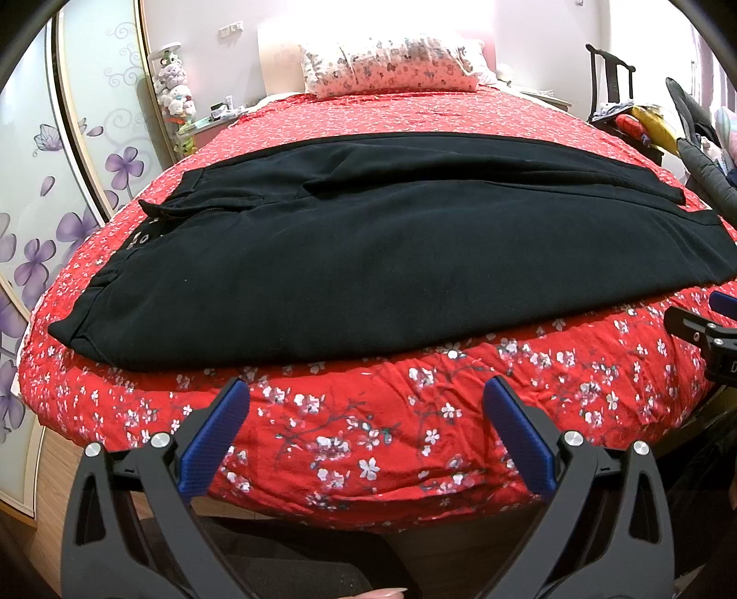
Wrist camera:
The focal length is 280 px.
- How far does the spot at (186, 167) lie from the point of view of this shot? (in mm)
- 515 millimetres or so.
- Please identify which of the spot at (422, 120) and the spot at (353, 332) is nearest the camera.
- The spot at (353, 332) sits closer.
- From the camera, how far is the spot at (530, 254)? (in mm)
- Its depth is about 158 millimetres.
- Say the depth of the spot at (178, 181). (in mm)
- 450 millimetres.
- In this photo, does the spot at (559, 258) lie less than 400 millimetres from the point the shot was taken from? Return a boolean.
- True
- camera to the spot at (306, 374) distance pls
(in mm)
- It's roughly 133 millimetres from the lens.
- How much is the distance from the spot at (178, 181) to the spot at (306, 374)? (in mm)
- The distance is about 560 millimetres.
